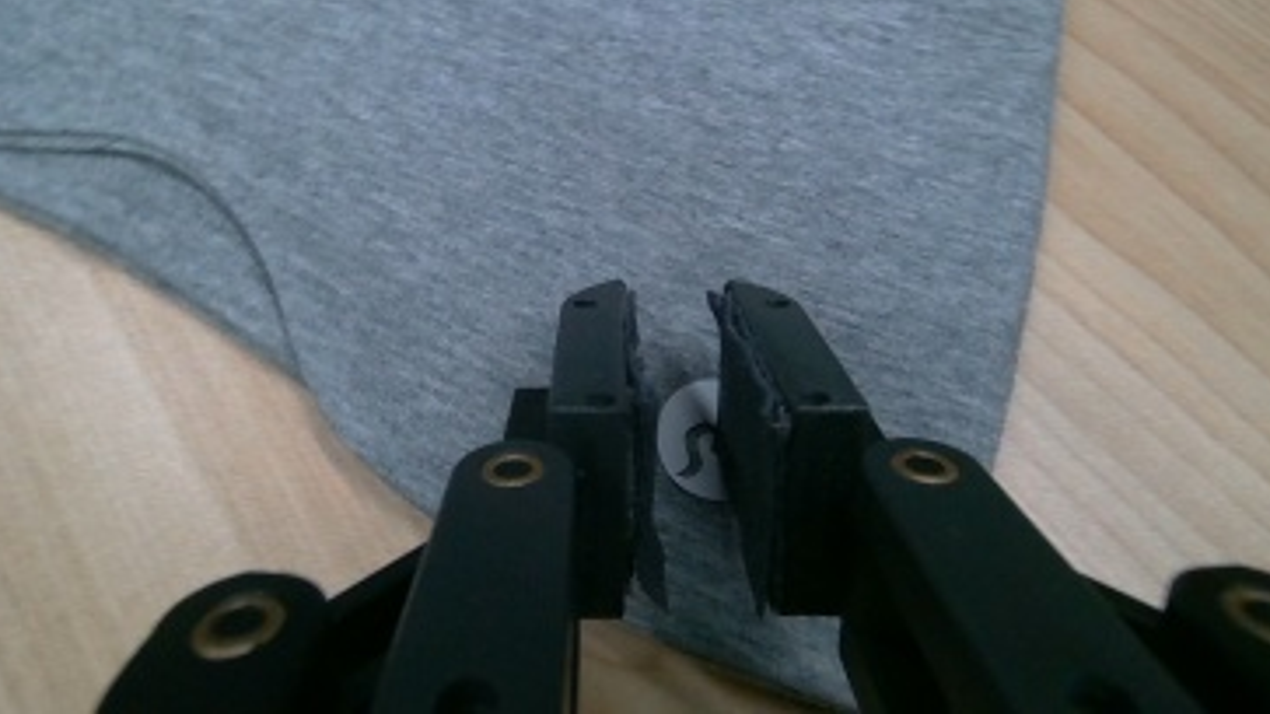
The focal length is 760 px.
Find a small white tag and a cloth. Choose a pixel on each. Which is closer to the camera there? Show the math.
Small white tag: pixel (687, 442), depth ≈ 9.4 cm
Cloth: pixel (484, 85), depth ≈ 13.0 cm
Depths: 9.4 < 13.0
Answer: small white tag
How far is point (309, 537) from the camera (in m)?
0.110
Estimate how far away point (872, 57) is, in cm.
13.6
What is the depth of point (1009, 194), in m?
0.125
